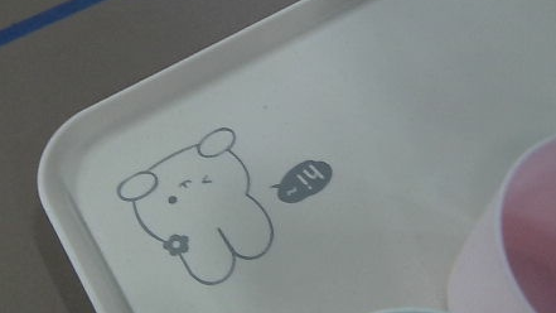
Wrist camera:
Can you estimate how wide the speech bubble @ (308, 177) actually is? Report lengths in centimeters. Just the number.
1.5
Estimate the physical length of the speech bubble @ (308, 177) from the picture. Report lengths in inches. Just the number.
1.1
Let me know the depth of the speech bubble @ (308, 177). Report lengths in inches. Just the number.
10.5
